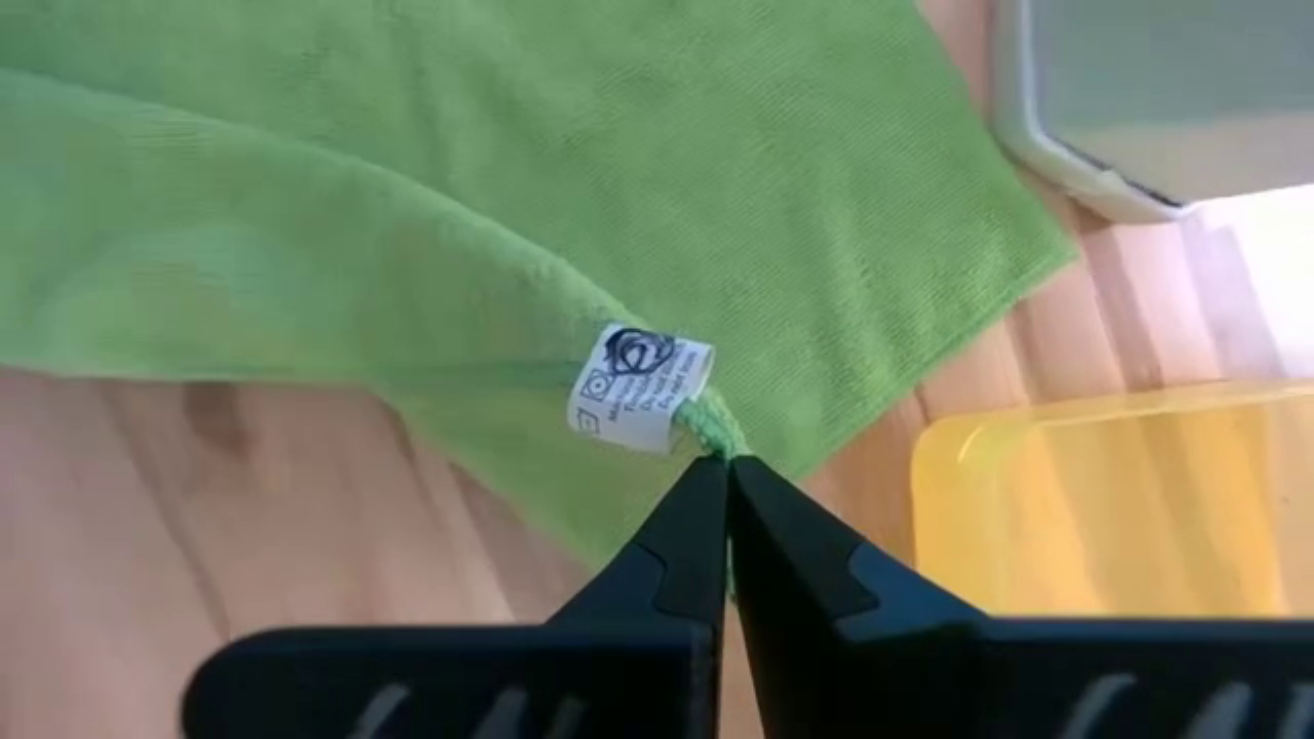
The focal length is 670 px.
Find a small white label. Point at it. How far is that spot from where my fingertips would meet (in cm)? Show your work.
Where the fingertips would meet: at (724, 485), depth ≈ 10.9 cm
Small white label: at (641, 384), depth ≈ 12.6 cm
Forward = object depth − fingertip depth = 12.6 − 10.9 = 1.7 cm
Right of the fingertips ≈ -1.4 cm
Down from the fingertips ≈ -1.6 cm
Total distance = √(forward² + right² + down²) = √(1.7² + (-1.4)² + (-1.6)²) = 2.7 cm
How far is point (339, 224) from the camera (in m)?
0.198
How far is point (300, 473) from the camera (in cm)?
22.0
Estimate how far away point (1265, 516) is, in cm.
28.2
